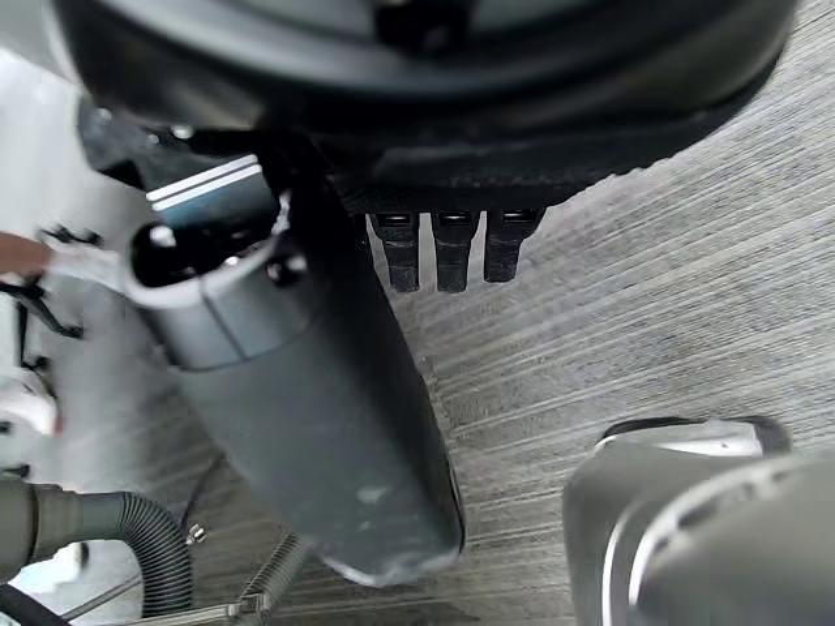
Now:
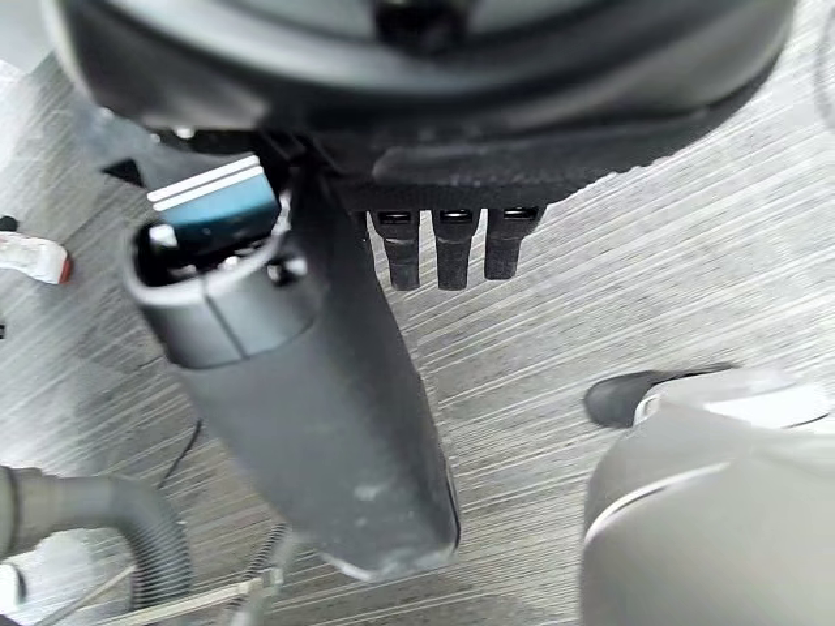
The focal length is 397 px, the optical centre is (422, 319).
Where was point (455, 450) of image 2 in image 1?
[467, 479]
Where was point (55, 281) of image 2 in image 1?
hidden
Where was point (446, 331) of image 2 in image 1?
[464, 359]
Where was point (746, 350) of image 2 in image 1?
[784, 402]
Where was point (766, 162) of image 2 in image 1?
[813, 195]
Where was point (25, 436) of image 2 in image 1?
[96, 427]
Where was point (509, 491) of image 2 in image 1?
[520, 527]
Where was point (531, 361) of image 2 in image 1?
[548, 396]
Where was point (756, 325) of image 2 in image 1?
[795, 375]
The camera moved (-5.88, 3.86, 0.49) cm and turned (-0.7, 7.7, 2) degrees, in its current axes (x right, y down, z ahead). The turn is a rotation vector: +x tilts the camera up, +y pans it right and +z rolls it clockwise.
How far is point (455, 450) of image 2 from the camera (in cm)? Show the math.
In image 1: (467, 479)
Lens distortion: small
Without the rotation = (467, 479) rotated by (0.7, -7.7, -2) degrees = (419, 472)
Disparity in x = 419 - 455 = -36 px
Pixels from centre = 419 - 422 = -3 px
Depth = (focal length · move right - pixels from centre · move ahead) / disparity = (397 · (-5.88) - (-3) · 0.49) / (-36) = (-2334.36 - (-1.47)) / (-36) = -2332.89 / (-36) = 64.8 cm
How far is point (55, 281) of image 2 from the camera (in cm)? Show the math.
In image 1: hidden, so can't triangulate
Depth ≈ 115.4 cm
